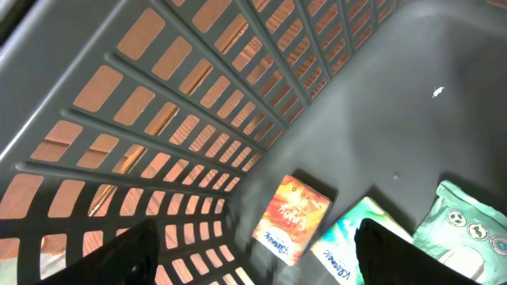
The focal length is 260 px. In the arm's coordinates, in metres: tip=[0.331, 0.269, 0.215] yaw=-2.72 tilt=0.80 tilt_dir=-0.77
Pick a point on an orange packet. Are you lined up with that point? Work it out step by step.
Orange packet: at (292, 218)
Going straight down, the gripper lands at: (315, 223)
Gap right in the image ~ -0.022 m
Gap up in the image ~ 0.004 m
Image right, in the arm's axes = (cos(yaw), sin(yaw)) = (cos(-2.72), sin(-2.72)) = (-0.912, -0.409)
Image up, in the arm's axes = (-sin(yaw), cos(yaw)) = (0.409, -0.912)
Move = gap right * image right + gap up * image up = -0.022 * (-0.912, -0.409) + 0.004 * (0.409, -0.912) = (0.022, 0.005) m
New position = tip + move = (0.331, 0.269) + (0.022, 0.005) = (0.353, 0.274) m
Distance to move = sqrt(0.022**2 + 0.005**2) = 0.023 m
Lined up (within 0.02 m)? 0.023 >= 0.02, so no
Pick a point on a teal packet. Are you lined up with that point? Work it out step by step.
Teal packet: at (348, 237)
Going straight down, the gripper lands at: (315, 223)
Gap right in the image ~ 0.028 m
Gap up in the image ~ -0.011 m
Image right, in the arm's axes = (cos(yaw), sin(yaw)) = (cos(-2.72), sin(-2.72)) = (-0.912, -0.409)
Image up, in the arm's axes = (-sin(yaw), cos(yaw)) = (0.409, -0.912)
Move = gap right * image right + gap up * image up = 0.028 * (-0.912, -0.409) + (-0.011) * (0.409, -0.912) = (-0.030, -0.001) m
New position = tip + move = (0.331, 0.269) + (-0.030, -0.001) = (0.301, 0.268) m
Distance to move = sqrt((-0.030)**2 + (-0.001)**2) = 0.030 m
Lined up (within 0.02 m)? 0.030 >= 0.02, so no
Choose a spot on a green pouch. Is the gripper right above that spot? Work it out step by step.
Green pouch: at (467, 229)
Going straight down, the gripper lands at: (315, 223)
Gap right in the image ~ 0.116 m
Gap up in the image ~ -0.004 m
Image right, in the arm's axes = (cos(yaw), sin(yaw)) = (cos(-2.72), sin(-2.72)) = (-0.912, -0.409)
Image up, in the arm's axes = (-sin(yaw), cos(yaw)) = (0.409, -0.912)
Move = gap right * image right + gap up * image up = 0.116 * (-0.912, -0.409) + (-0.004) * (0.409, -0.912) = (-0.107, -0.044) m
New position = tip + move = (0.331, 0.269) + (-0.107, -0.044) = (0.224, 0.225) m
Distance to move = sqrt((-0.107)**2 + (-0.044)**2) = 0.116 m
Lined up (within 0.02 m)? 0.116 >= 0.02, so no
